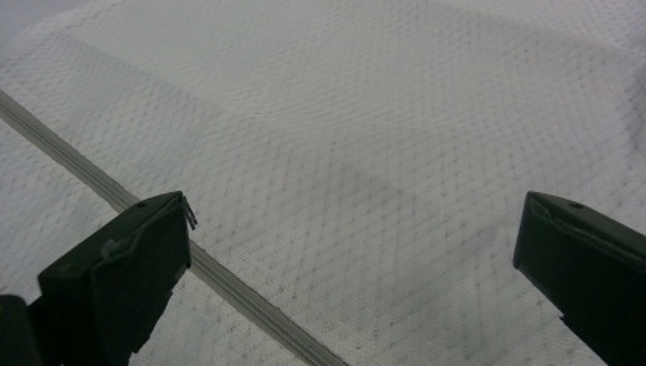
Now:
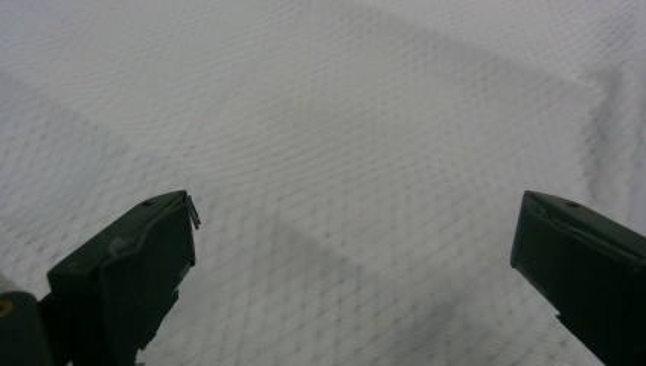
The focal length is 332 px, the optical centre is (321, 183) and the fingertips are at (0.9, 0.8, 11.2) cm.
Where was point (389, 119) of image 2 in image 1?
[435, 89]
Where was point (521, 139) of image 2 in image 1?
[563, 100]
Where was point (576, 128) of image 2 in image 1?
[619, 89]
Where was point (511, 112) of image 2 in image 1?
[552, 78]
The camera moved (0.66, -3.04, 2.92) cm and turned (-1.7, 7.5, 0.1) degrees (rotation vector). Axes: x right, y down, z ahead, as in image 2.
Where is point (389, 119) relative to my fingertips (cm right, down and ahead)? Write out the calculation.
Same point in image 1: (435, 89)
Lens distortion: small
Without the rotation = (435, 89) rotated by (1.7, -7.5, -0.1) degrees = (389, 82)
Shift in y = 82 - 119 = -37 px
Pixels from centre = 82 - 183 = -101 px
Depth = (focal length × move down - pixels from centre × move ahead) / shift = (332 × (-3.04) - (-101) × 2.92) / (-37) = (-1009.28 - (-294.92)) / (-37) = -714.36 / (-37) = 19.3 cm
Right of the camera = (x - centre x) × depth / focal length = (389 - 321) × 19.3 / 332 = 4.0 cm
Down from the camera = (y - centre y) × depth / focal length = (119 - 183) × 19.3 / 332 = -3.7 cm
Offset = (right, down, depth) - fingertips = (4.0, -3.7, 19.3) - (0.9, 0.8, 11.2) = (3.1, -4.5, 8.1) cm
Is that point where the fingertips would close? no
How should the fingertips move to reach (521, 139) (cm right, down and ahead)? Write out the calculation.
Same point in image 1: (563, 100)
Lens distortion: small
Without the rotation = (563, 100) rotated by (1.7, -7.5, -0.1) degrees = (503, 96)
Shift in y = 96 - 139 = -43 px
Pixels from centre = 96 - 183 = -87 px
Depth = (focal length × move down - pixels from centre × move ahead) / shift = (332 × (-3.04) - (-87) × 2.92) / (-43) = (-1009.28 - (-254.04)) / (-43) = -755.24 / (-43) = 17.6 cm
Right of the camera = (x - centre x) × depth / focal length = (521 - 321) × 17.6 / 332 = 10.6 cm
Down from the camera = (y - centre y) × depth / focal length = (139 - 183) × 17.6 / 332 = -2.3 cm
Offset = (right, down, depth) - fingertips = (10.6, -2.3, 17.6) - (0.9, 0.8, 11.2) = (9.7, -3.1, 6.4) cm
Is that point where the fingertips would close? no
